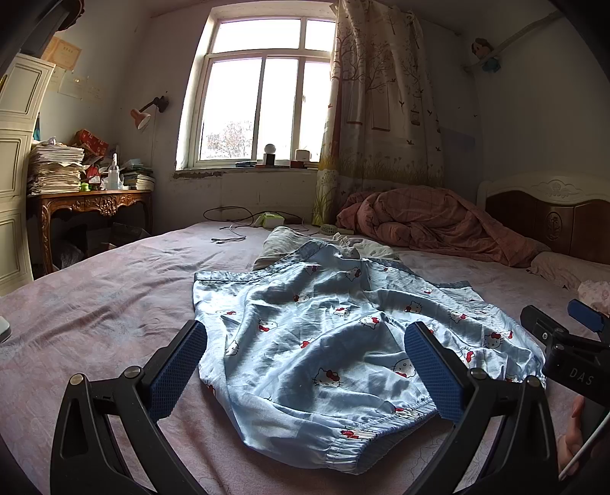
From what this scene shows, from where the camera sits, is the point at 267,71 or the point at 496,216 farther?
the point at 267,71

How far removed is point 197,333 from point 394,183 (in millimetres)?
1476

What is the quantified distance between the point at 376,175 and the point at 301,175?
0.47m

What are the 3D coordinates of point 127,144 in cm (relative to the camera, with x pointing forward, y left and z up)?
(122.2, 130.0, 81.2)

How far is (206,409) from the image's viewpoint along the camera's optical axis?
144mm

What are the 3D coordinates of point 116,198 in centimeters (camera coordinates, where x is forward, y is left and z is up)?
(92.3, 99.3, 30.0)

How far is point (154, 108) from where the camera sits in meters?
1.18

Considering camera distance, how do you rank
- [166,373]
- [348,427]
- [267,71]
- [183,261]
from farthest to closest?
[267,71], [183,261], [348,427], [166,373]

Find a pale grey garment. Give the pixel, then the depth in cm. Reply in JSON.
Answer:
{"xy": [275, 240], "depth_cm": 60.9}

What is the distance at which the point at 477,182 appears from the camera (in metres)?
1.37

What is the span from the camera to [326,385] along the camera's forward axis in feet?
0.66

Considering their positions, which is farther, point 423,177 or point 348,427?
point 423,177

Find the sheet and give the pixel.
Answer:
(95, 305)

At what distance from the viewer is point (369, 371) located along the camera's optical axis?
0.21 m

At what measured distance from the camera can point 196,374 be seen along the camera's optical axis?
0.18 metres

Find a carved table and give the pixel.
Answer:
(92, 202)

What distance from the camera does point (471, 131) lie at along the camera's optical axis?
1280mm

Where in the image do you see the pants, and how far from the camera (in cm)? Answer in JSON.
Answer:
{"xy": [336, 335], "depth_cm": 24.6}

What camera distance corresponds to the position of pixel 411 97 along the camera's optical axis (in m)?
1.14

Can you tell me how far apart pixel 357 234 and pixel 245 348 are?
0.99m

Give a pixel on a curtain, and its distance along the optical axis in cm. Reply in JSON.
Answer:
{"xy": [381, 95], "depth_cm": 120.0}

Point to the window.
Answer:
(263, 103)

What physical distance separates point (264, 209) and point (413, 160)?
97.8 centimetres
